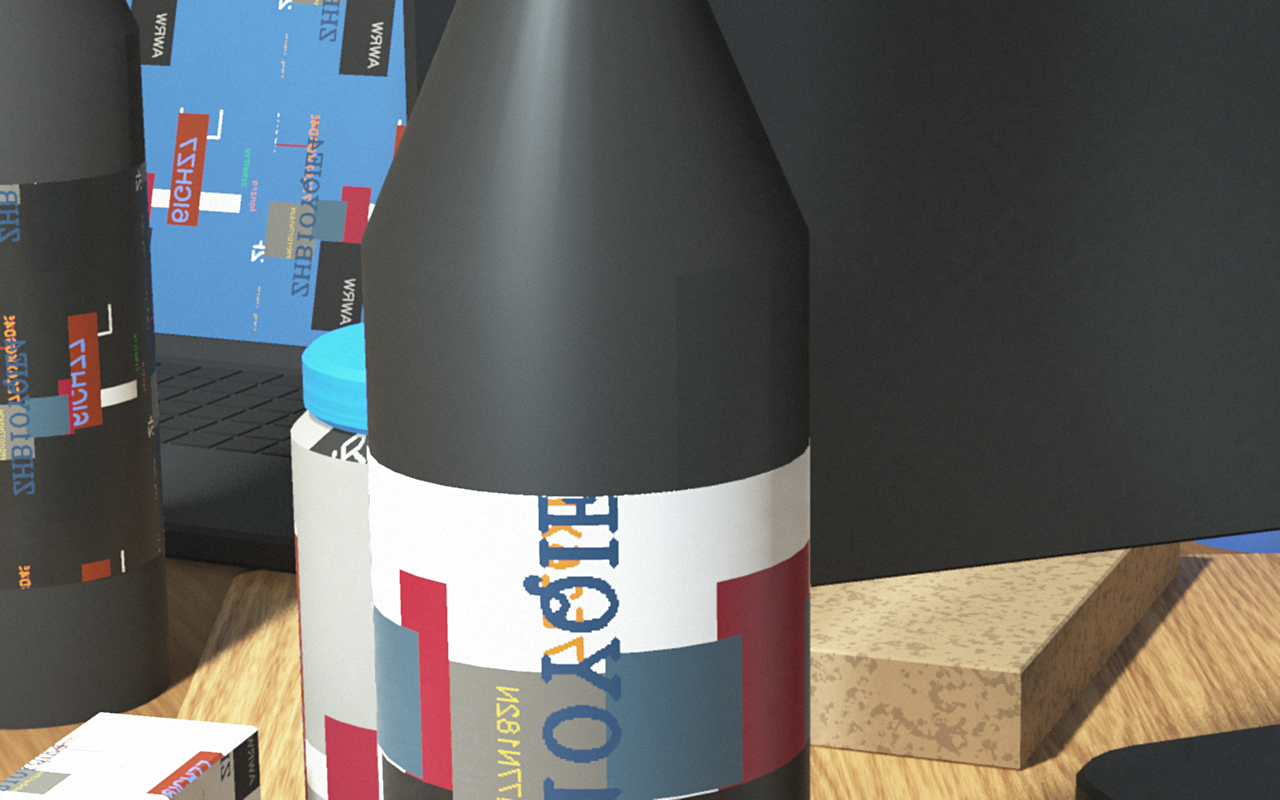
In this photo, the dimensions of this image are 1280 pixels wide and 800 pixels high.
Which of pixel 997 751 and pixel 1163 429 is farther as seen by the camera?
pixel 997 751

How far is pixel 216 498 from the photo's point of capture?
3.422 feet

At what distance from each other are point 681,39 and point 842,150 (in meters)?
0.14

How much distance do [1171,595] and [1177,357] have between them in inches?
11.64

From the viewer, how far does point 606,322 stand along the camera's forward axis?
496 mm

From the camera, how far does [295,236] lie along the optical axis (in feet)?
4.07

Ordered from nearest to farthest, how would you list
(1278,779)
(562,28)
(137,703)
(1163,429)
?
(562,28) → (1163,429) → (1278,779) → (137,703)

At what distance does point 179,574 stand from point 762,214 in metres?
0.53

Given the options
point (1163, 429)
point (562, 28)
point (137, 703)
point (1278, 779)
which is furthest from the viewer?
point (137, 703)

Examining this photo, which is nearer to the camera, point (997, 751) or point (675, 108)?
point (675, 108)

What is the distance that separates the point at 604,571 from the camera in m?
0.51

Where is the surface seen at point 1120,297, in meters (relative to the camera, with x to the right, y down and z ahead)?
(0.103, -0.022, 0.670)

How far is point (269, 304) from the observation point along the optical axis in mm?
1244

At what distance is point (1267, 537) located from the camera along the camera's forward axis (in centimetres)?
100.6

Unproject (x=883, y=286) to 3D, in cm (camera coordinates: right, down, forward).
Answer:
(5.0, -2.4, 64.9)

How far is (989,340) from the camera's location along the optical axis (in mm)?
661

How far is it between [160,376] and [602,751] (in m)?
0.74

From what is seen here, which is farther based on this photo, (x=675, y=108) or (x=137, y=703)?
(x=137, y=703)

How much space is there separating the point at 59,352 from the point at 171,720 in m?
0.15

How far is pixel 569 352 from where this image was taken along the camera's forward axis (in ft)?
1.63

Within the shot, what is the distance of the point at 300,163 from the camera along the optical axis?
4.077ft

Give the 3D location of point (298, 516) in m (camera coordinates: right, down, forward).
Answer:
(-0.080, 0.027, 0.732)

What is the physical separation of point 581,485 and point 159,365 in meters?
0.77
